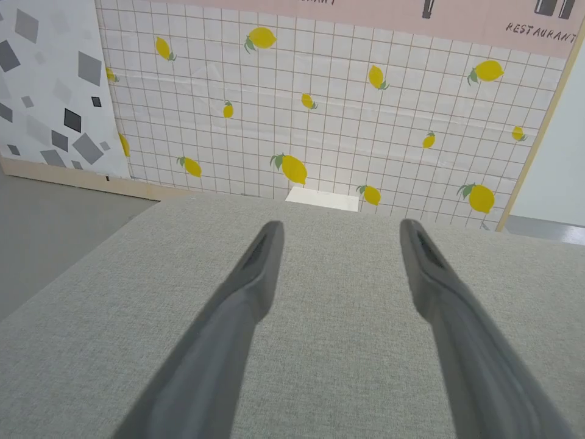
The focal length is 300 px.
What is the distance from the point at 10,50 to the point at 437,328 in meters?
1.385

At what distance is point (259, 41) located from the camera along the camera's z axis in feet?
2.582

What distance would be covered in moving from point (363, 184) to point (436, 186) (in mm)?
224

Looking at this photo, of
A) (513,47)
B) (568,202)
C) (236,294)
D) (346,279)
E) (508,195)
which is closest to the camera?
(236,294)

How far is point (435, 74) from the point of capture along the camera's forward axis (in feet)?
2.383

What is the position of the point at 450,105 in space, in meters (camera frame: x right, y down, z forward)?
(0.427, -0.312, 0.753)

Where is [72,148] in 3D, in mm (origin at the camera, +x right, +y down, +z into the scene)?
(-766, -250, 1110)

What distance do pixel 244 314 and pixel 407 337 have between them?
0.675ft

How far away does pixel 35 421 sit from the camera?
0.200m

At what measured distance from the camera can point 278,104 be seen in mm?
862

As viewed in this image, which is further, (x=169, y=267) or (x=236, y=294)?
(x=169, y=267)

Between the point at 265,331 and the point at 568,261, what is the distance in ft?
1.287

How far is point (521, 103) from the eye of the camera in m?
0.707

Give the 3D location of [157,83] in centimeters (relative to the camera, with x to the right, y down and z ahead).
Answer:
(-39.7, -40.4, 91.1)

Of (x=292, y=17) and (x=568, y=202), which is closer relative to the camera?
(x=292, y=17)

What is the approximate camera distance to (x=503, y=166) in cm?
79.7

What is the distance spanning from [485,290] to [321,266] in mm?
174

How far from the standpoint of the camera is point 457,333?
0.229 feet

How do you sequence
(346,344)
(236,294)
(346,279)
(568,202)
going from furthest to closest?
(568,202) > (346,279) > (346,344) > (236,294)

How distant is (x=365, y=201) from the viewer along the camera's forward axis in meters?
0.958

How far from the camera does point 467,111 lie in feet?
2.462

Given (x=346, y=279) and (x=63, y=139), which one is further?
(x=63, y=139)

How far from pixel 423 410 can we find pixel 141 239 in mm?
340
